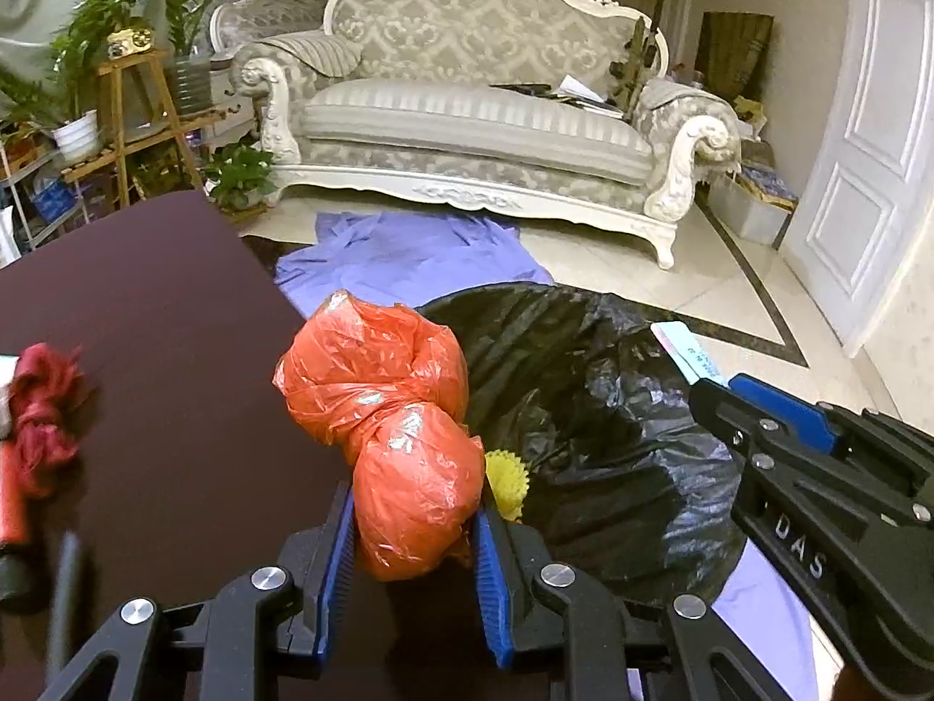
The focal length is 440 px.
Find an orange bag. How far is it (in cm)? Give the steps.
Location: (375, 378)
Opposite edges: (331, 294), (462, 555)
Apparent size = sqrt((462 - 331)**2 + (555 - 294)**2) = 292 px
True size ~ 8.0 cm
Distance from the camera = focal length * true size / apparent size = 440 * 8.0 / 292 = 12.1 cm
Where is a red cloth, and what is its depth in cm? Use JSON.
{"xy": [45, 388], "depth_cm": 14.3}
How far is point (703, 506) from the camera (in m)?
0.237
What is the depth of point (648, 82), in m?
1.280
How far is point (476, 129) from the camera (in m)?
1.266
